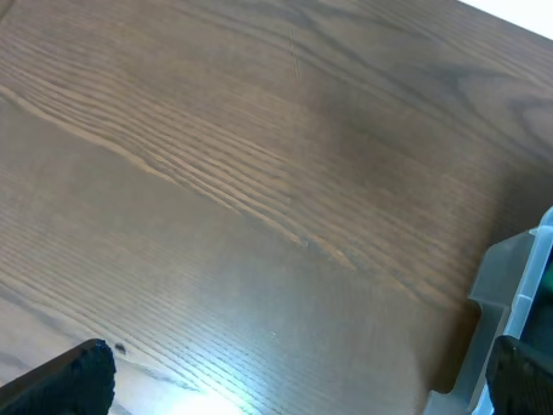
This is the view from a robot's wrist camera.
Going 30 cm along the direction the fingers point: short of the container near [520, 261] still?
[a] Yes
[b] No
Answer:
[b]
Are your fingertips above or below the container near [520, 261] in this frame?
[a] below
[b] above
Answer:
[a]
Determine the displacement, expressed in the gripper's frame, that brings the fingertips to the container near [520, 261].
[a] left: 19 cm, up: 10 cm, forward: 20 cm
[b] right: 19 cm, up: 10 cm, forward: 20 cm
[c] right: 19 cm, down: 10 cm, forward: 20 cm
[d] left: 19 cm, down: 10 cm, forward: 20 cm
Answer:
[c]
